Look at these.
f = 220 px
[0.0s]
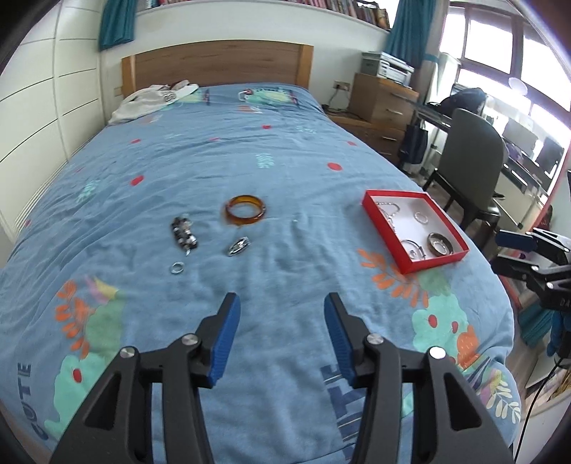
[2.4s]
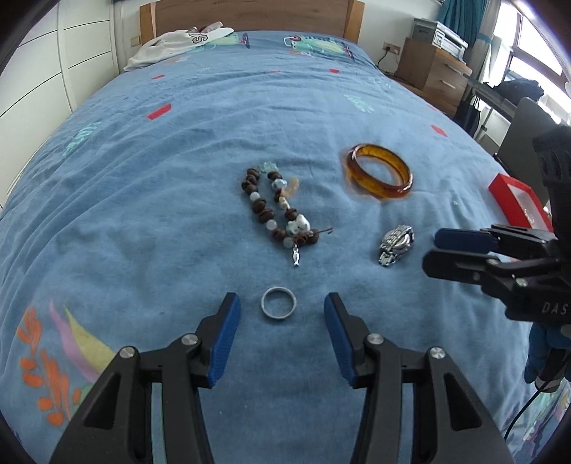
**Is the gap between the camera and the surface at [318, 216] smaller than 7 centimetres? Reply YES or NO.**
NO

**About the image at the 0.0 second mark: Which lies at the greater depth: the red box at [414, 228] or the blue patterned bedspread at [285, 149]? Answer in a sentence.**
The more distant is the blue patterned bedspread.

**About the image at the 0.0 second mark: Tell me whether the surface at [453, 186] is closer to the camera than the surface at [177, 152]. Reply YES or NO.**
NO

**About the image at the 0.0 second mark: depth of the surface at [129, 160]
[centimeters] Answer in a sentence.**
It's roughly 53.8 centimetres from the lens.

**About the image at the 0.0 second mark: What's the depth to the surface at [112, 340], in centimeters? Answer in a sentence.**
It's 21.3 centimetres away.

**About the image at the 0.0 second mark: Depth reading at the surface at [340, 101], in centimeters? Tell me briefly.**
Close to 172.1 centimetres.

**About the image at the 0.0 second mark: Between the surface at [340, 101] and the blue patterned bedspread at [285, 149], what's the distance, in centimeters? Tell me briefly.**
roughly 156.9 centimetres

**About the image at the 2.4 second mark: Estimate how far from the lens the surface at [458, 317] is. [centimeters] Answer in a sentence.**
It's 12.4 centimetres away.

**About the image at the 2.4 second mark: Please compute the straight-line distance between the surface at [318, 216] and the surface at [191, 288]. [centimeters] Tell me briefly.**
Around 10.3 centimetres.

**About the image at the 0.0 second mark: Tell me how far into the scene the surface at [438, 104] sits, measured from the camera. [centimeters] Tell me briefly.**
Maybe 103.3 centimetres.

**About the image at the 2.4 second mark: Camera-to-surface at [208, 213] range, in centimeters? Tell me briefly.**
About 15.6 centimetres.

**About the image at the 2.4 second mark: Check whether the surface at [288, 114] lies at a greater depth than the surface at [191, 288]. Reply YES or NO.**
YES

